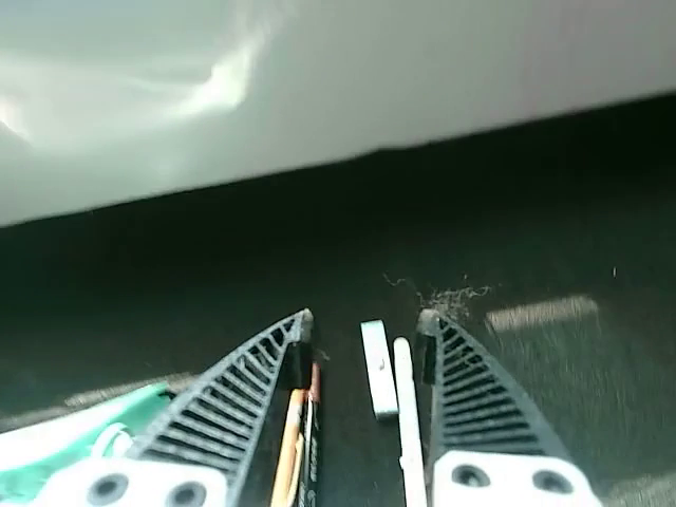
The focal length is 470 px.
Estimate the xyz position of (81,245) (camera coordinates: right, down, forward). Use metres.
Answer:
(-0.263, -0.008, 0.466)

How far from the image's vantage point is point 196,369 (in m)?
0.37

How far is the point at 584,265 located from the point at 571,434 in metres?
0.14

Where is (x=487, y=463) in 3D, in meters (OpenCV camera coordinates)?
(0.021, 0.032, 0.073)

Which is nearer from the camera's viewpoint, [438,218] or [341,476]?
[341,476]

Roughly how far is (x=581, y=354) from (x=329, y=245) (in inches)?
8.67

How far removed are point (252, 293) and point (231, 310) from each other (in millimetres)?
22

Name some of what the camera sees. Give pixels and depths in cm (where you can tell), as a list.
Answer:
- eraser (375, 370): 34.7 cm
- pale wall (317, 85)
- cream stick (405, 407): 32.9 cm

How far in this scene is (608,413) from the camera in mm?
315

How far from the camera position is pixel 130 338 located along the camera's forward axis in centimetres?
39.1

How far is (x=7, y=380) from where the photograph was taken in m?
0.38

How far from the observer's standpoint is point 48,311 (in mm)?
419

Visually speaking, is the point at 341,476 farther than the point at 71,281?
No

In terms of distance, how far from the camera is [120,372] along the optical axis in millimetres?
372

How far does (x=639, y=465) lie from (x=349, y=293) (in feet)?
0.75

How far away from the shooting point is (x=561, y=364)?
0.34 metres

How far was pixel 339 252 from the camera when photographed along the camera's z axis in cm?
42.4
